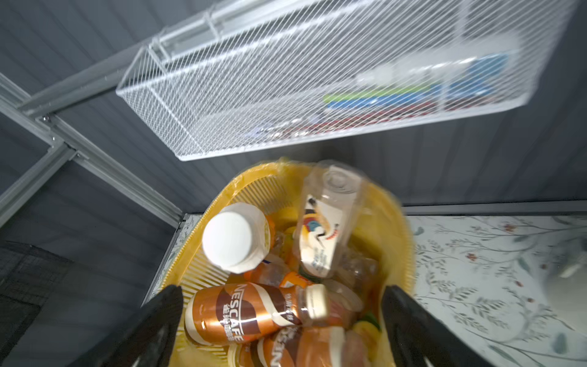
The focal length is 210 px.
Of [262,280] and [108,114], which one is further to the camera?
[108,114]

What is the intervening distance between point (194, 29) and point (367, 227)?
0.33 meters

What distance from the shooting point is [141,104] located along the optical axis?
9.25 inches

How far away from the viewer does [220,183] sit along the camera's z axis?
1.933 feet

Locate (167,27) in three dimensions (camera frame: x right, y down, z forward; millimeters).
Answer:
(-163, -200, 290)

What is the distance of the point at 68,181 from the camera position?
0.52m

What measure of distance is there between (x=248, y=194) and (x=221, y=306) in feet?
0.49

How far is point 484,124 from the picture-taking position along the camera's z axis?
320mm

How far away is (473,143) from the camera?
1.149ft

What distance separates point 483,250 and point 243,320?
0.47 metres

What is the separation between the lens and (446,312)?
14.42 inches

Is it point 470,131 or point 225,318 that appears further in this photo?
point 470,131

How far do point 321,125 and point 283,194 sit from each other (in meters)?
0.14

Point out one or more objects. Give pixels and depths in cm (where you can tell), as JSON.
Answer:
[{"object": "white label", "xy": [320, 235], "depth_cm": 22.4}, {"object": "plastic bottles", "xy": [241, 317], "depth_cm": 21.4}, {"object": "white-capped bottle", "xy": [228, 236]}]

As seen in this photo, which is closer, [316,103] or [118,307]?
[316,103]

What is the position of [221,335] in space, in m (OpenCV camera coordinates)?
(-0.066, 0.156, 0.219)

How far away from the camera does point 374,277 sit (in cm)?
27.9

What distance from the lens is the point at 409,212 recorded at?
0.49 meters
